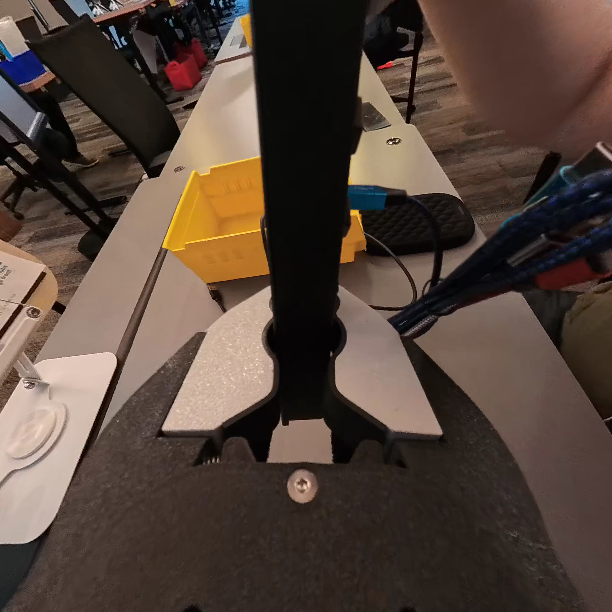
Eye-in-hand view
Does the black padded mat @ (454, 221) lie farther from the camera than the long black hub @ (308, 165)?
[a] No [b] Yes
[b] Yes

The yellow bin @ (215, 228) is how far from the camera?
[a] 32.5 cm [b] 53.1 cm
[b] 53.1 cm

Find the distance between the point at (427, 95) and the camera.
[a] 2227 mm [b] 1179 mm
[a] 2227 mm

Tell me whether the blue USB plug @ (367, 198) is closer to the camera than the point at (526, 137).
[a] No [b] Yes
[b] Yes

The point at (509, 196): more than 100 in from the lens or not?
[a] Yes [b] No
[b] No

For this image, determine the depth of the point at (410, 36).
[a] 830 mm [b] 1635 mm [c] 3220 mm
[b] 1635 mm

